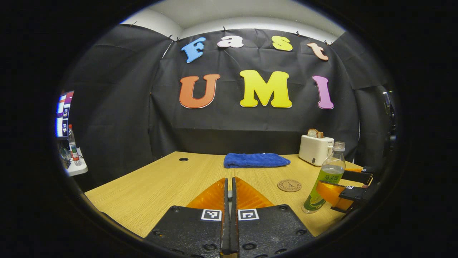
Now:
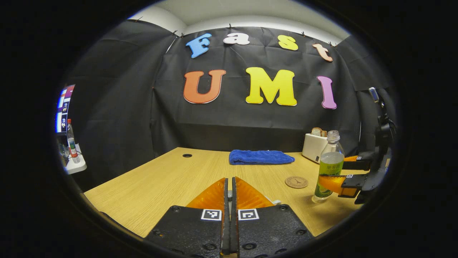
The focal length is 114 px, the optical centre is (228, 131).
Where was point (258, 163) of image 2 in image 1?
[252, 167]
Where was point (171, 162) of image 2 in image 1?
[168, 166]
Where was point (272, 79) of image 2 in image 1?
[266, 82]
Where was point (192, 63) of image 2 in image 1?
[187, 68]
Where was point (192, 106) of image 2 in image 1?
[188, 111]
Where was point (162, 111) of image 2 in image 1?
[160, 116]
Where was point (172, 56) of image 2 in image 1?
[168, 61]
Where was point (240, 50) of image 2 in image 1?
[234, 53]
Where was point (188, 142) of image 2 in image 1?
[184, 146]
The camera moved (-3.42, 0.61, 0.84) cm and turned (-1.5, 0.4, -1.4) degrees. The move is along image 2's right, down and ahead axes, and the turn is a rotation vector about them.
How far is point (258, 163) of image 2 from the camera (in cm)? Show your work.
Same point in image 1: (252, 167)
Lens distortion: too large to triangulate
Depth by eye ≈ 49.5 cm
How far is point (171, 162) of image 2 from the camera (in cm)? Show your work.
Same point in image 1: (168, 166)
Lens distortion: too large to triangulate
Depth by eye ≈ 45.8 cm
